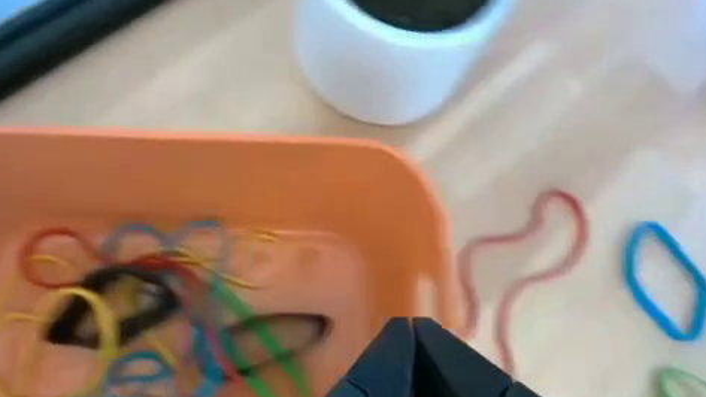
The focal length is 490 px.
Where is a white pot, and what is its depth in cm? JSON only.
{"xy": [384, 70], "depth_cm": 22.3}
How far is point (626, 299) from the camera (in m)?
0.27
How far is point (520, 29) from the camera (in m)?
0.30
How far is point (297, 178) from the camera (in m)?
0.20
